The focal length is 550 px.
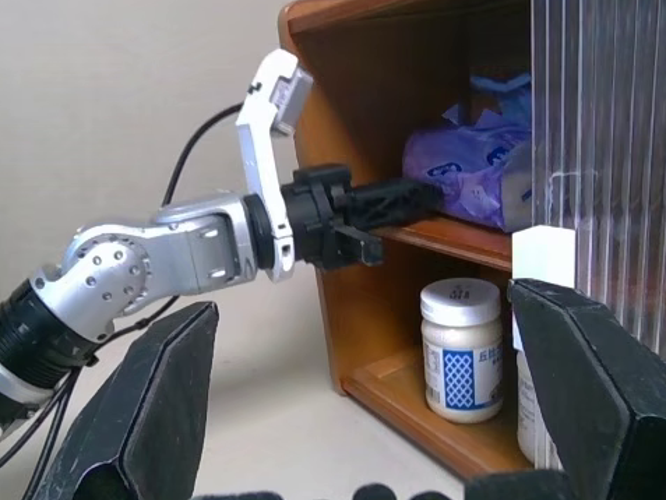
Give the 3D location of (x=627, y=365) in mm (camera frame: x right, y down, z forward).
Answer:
(40, 16, 77)

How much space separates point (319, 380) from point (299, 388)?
0.019 m

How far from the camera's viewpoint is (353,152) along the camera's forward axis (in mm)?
417

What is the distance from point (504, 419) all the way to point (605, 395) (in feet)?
1.010

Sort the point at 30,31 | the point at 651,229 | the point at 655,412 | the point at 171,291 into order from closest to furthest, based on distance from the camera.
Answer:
1. the point at 655,412
2. the point at 651,229
3. the point at 171,291
4. the point at 30,31

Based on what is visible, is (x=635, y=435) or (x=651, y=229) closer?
(x=635, y=435)

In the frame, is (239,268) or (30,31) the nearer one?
(239,268)

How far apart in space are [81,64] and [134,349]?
0.626m

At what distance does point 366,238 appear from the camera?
31.5 centimetres

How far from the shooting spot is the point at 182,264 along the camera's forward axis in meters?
0.304

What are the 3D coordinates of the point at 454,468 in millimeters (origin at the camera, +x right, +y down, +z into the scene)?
(72, 129, 325)

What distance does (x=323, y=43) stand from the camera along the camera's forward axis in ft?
1.277

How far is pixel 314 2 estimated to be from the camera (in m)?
0.373

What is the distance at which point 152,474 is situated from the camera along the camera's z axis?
7.0 cm

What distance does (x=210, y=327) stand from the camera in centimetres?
10.3

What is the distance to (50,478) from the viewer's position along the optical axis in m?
0.065

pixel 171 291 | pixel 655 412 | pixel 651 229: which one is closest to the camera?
pixel 655 412

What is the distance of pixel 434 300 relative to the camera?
1.151 feet

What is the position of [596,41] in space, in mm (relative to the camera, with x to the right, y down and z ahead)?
(103, -82, 224)

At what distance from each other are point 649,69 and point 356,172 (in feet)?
0.761

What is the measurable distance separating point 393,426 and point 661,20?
27.1 centimetres

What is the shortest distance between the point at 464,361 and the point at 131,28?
0.536m

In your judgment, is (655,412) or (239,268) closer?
(655,412)
